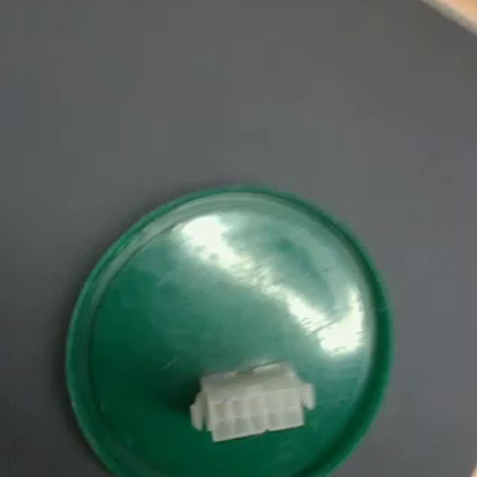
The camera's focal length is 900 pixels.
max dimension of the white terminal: 3.2 cm.
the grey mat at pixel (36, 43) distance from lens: 23.2 cm.
